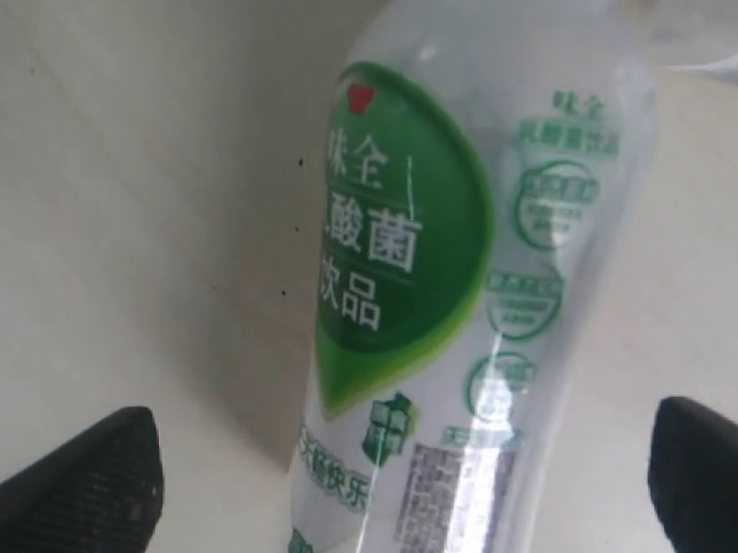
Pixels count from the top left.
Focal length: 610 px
> If the end effector should aim straight at the green-labelled bottle at (425,313), what in-plane move is needed? Answer in millimeters.
Right 3 mm and up 30 mm
